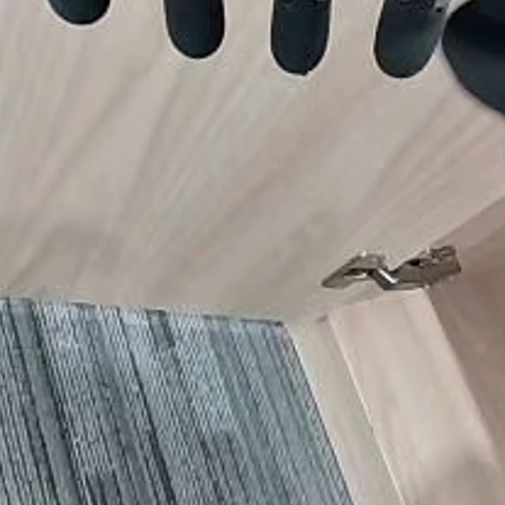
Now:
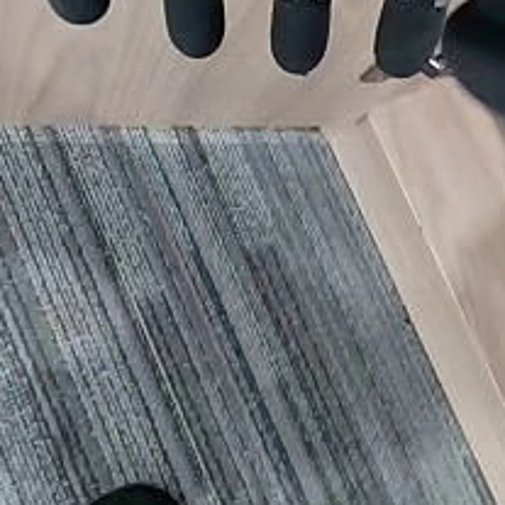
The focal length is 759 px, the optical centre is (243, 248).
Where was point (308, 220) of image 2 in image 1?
[265, 411]
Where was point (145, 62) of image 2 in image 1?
[126, 244]
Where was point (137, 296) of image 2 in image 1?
[88, 473]
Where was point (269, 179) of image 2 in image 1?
[231, 366]
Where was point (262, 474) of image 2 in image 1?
out of view
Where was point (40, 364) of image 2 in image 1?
out of view
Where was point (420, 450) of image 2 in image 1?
out of view
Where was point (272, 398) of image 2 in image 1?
out of view
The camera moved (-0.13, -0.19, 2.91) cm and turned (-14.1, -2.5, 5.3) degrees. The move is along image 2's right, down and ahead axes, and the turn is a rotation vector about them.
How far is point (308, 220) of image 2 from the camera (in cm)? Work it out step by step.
Same point in image 1: (265, 411)
Lens distortion: small
With the camera's turn undone = (265, 411) rotated by (14.1, 2.5, -5.3) degrees = (304, 218)
Parallax in x = 304 - 308 = -4 px, too small to triangulate
Depth by eye ≈ 61.4 cm
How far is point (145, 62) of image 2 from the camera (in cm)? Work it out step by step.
Same point in image 1: (126, 244)
Lens distortion: small
With the camera's turn undone = (126, 244) rotated by (14.1, 2.5, -5.3) degrees = (148, 64)
Parallax in x = 148 - 145 = 3 px, too small to triangulate
Depth by eye ≈ 45.0 cm
